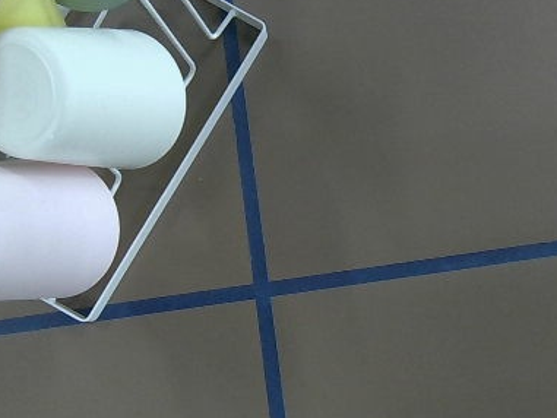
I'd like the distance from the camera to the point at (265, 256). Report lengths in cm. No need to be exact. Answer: 44 cm
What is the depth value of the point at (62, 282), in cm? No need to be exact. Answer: 34 cm
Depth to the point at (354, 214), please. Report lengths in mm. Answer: 443 mm
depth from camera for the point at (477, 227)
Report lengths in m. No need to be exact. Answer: 0.43 m
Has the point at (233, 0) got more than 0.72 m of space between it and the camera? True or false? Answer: False
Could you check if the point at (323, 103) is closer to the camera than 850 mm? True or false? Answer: True
